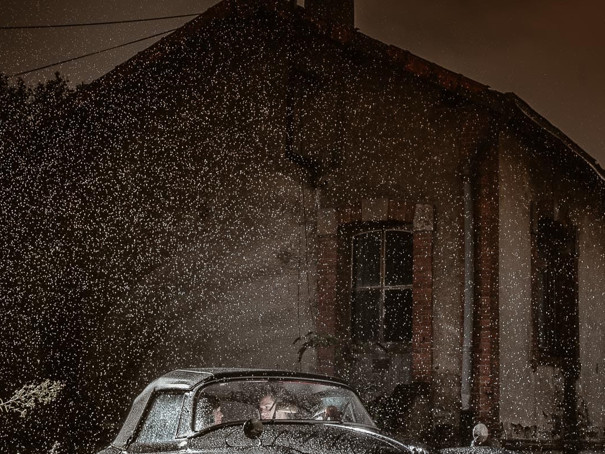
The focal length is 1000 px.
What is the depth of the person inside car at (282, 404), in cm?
728.9
